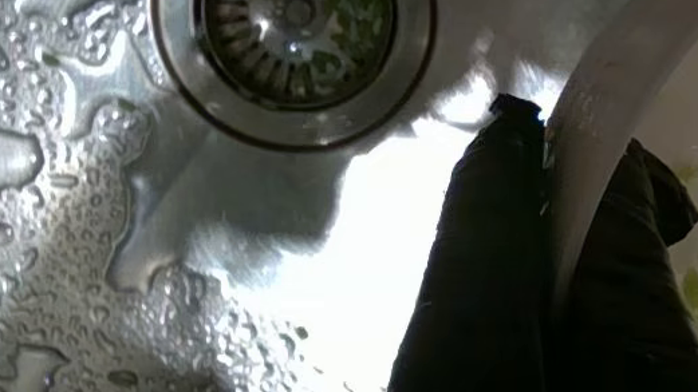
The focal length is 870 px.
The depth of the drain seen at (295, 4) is 15.2 inches.
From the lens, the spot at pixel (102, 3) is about 15.1 inches away.
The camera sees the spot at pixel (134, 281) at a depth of 16.6 inches.
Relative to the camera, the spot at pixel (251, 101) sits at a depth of 15.7 inches.
